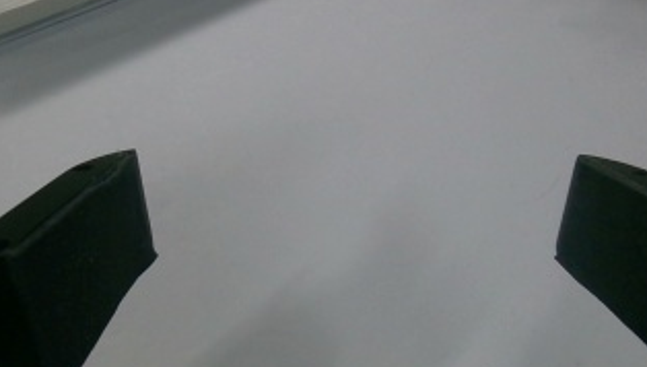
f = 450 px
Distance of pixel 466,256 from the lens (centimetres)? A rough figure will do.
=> About 16 cm.
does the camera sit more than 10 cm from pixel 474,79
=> Yes.
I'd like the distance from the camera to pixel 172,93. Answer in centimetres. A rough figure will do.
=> About 20 cm.
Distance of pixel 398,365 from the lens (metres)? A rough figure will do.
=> About 0.14 m.
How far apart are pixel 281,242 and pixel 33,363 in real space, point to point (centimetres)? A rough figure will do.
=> About 10 cm.
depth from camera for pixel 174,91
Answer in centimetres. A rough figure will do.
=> About 20 cm.
